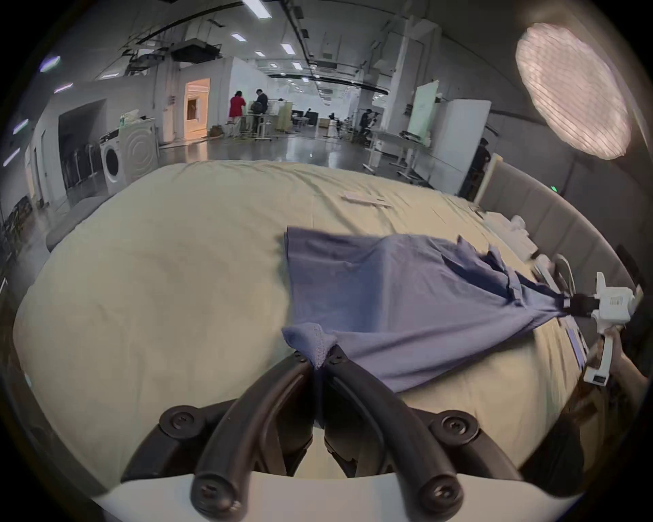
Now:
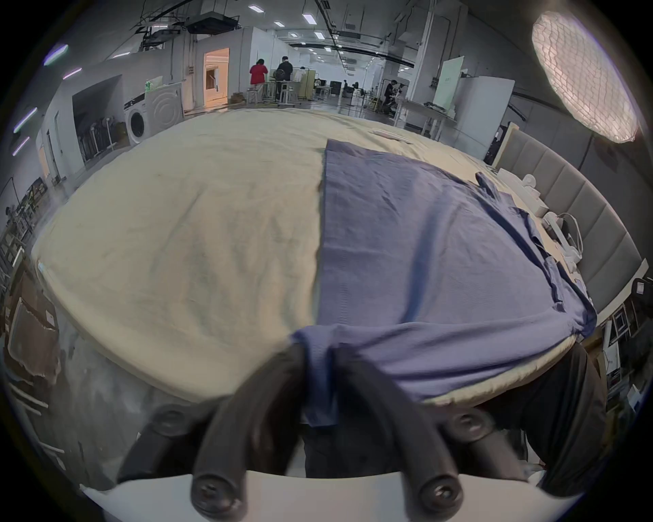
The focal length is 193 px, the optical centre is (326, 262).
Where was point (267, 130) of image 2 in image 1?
[217, 215]
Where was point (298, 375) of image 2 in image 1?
on the gripper
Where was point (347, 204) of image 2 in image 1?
hidden
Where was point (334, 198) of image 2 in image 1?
hidden
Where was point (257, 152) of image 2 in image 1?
[196, 276]
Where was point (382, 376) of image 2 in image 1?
on the gripper
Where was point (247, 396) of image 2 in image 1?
on the gripper
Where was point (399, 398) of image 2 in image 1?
on the gripper
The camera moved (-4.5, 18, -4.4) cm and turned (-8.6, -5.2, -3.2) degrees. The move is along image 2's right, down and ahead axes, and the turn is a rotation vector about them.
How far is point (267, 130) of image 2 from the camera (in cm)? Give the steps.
Same point in image 1: (217, 215)
Lens distortion: too large to triangulate
Depth ≈ 43.0 cm
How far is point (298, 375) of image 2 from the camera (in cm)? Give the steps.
Same point in image 1: it moves with the camera, so can't triangulate
Depth ≈ 7.8 cm
